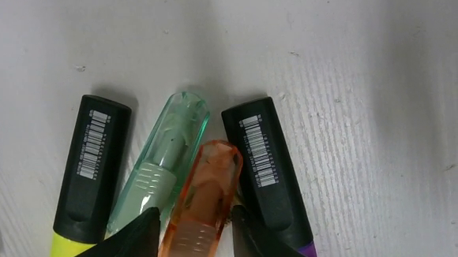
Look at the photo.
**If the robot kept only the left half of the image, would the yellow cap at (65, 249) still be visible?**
Yes

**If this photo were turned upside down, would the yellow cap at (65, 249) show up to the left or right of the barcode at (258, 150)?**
Right

